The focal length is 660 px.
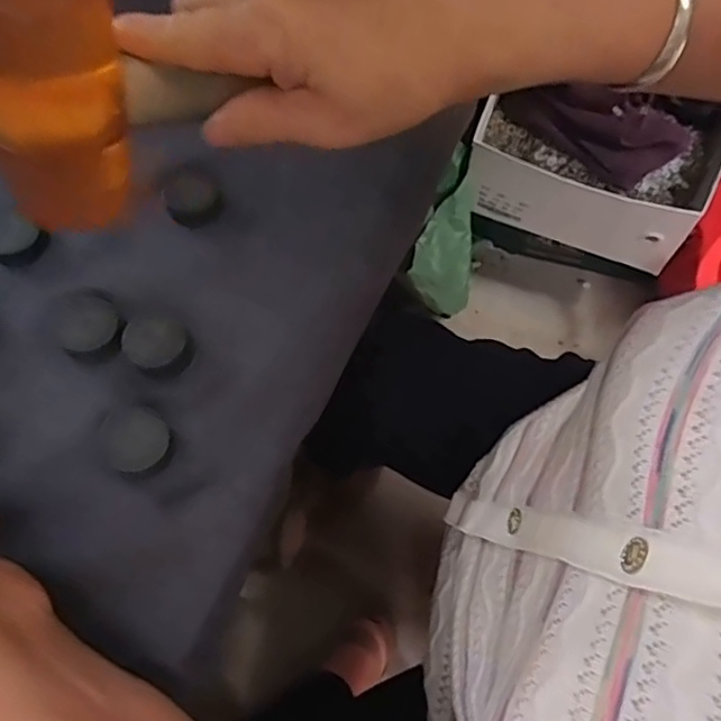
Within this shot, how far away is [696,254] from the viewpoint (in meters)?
0.886

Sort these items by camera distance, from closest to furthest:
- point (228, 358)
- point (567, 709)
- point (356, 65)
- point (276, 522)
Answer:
1. point (567, 709)
2. point (356, 65)
3. point (228, 358)
4. point (276, 522)

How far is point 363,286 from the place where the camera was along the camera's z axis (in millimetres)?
383

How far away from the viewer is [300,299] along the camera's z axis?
37.5 cm

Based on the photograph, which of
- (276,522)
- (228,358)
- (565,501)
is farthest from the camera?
(276,522)

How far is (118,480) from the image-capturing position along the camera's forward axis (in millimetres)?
325

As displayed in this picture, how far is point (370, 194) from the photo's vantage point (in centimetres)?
39.4

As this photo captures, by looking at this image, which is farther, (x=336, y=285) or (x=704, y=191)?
(x=704, y=191)

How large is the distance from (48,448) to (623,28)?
32.5 centimetres

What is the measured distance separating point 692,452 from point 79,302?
300 mm

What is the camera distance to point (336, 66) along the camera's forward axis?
242mm

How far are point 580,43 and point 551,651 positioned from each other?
0.760ft

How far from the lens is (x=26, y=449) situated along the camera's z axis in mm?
335

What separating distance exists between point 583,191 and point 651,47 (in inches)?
19.37

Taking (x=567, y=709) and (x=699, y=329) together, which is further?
(x=699, y=329)

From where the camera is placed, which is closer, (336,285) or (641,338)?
(641,338)

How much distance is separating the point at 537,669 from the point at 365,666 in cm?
47.5

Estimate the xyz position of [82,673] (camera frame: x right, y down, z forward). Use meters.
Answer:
(-0.111, 0.125, 0.266)

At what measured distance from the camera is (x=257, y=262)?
38.2 cm

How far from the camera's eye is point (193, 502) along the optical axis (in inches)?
12.61

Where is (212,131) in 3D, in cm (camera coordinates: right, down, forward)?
(-6.1, -9.4, 27.4)

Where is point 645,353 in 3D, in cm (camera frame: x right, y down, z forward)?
(11.0, -0.3, 25.7)

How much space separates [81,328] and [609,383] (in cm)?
26.1
